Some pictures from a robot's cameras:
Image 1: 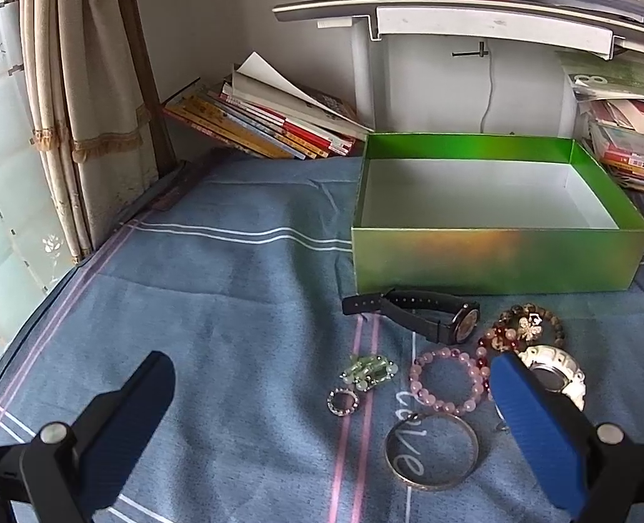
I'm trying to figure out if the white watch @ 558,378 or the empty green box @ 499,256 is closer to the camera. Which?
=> The white watch
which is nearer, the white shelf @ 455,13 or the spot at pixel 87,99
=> The white shelf @ 455,13
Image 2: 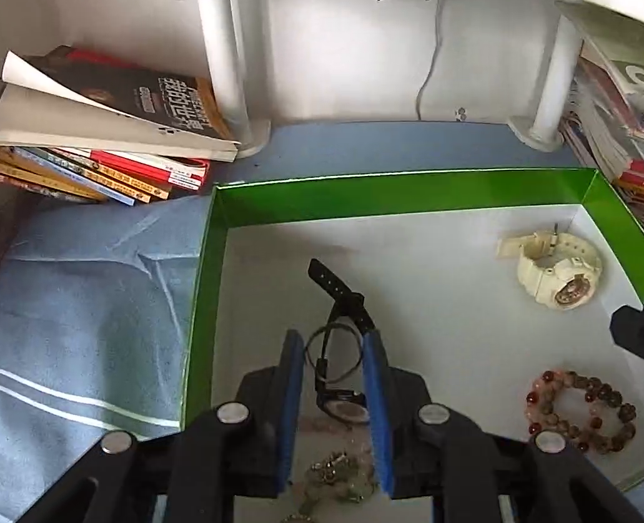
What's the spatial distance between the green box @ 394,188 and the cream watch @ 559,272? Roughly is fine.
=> 12 cm
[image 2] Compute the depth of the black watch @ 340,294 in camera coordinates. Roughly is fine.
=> 23 cm
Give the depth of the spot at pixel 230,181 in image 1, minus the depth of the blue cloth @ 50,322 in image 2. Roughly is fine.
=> 31 cm
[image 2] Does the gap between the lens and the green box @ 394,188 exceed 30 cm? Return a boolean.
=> False
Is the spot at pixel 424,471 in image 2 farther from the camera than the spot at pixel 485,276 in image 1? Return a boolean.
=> False
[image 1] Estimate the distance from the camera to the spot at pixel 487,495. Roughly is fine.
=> 19 cm
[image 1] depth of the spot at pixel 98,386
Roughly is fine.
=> 28 cm
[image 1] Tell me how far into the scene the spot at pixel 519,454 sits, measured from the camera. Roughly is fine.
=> 20 cm
